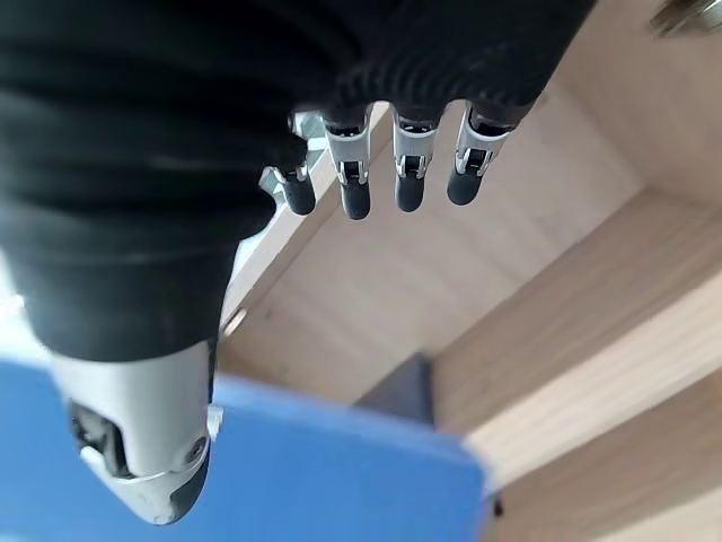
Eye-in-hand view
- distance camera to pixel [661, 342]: 40.0cm
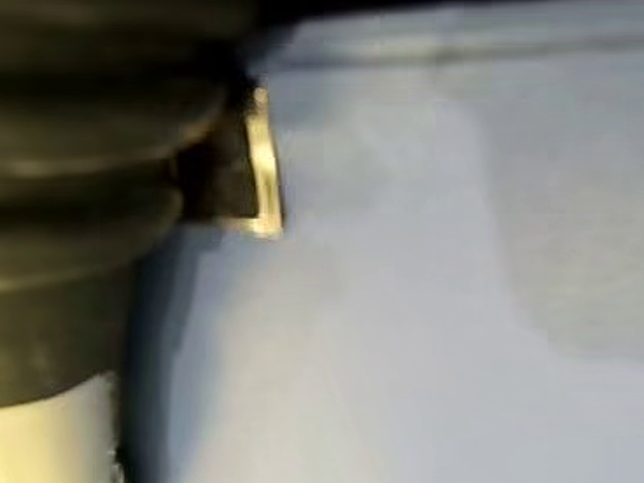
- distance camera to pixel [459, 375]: 7.2cm
